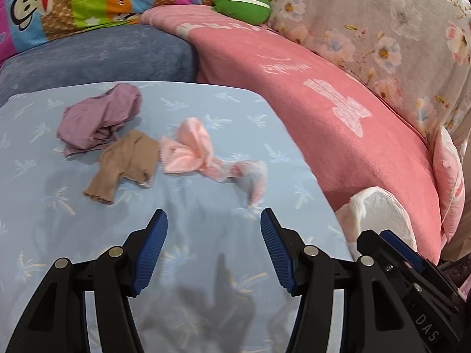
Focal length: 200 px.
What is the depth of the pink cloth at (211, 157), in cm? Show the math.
Real span: about 15.6 cm
Edge pixels: (161, 137), (266, 179)
Span in pixels = sqrt((266 - 161)^2 + (179 - 137)^2) = 113 px
Depth = focal length * real span / span in pixels = 200 * 15.6 / 113 = 27.6 cm
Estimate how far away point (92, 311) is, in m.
0.12
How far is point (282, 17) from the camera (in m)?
0.89
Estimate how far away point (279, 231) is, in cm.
9.2
